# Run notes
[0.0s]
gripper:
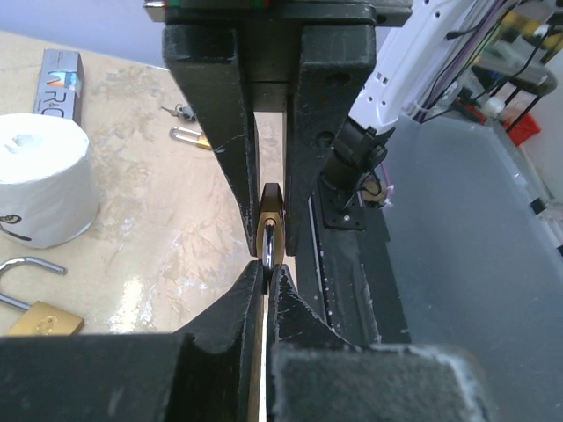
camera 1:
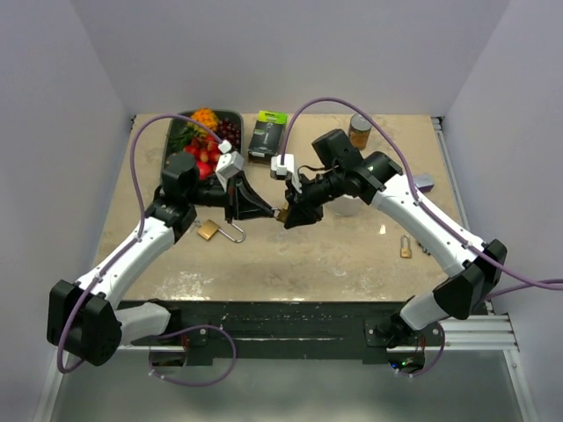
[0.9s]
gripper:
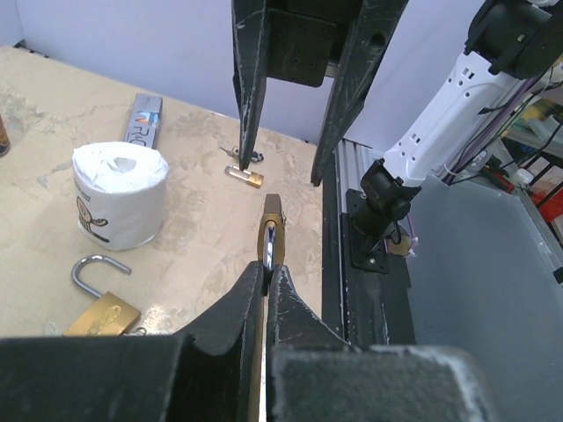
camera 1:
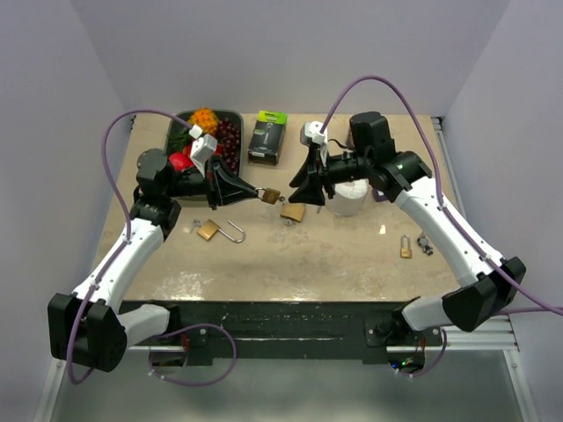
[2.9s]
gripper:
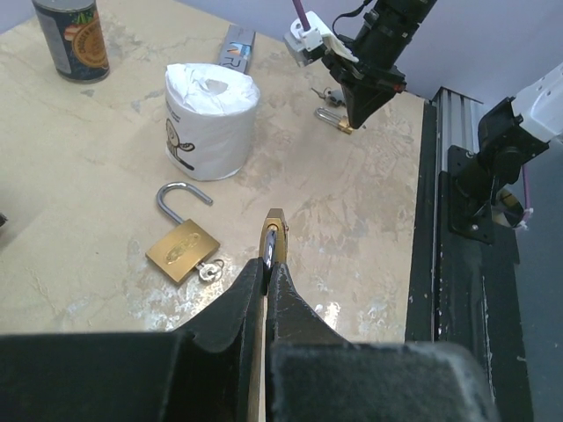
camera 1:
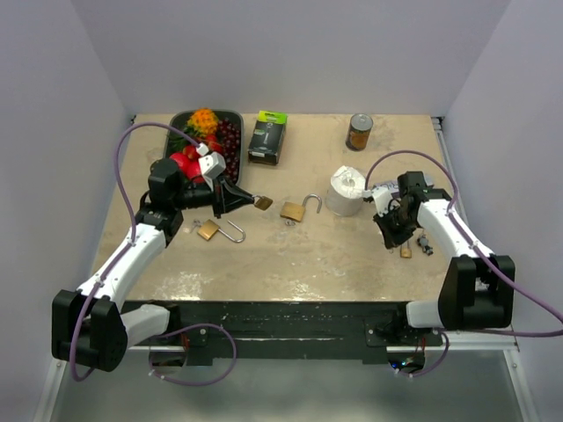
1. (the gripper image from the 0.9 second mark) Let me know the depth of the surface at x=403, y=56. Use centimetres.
Close to 71.1cm.
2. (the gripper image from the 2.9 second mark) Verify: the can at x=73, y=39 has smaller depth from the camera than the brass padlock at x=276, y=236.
no
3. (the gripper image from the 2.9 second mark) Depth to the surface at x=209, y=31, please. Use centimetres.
Around 66.9cm.
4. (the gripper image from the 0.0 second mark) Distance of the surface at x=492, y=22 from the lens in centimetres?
Its depth is about 64.3cm.
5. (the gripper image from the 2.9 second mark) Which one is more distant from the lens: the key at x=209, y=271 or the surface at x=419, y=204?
The surface at x=419, y=204 is more distant.
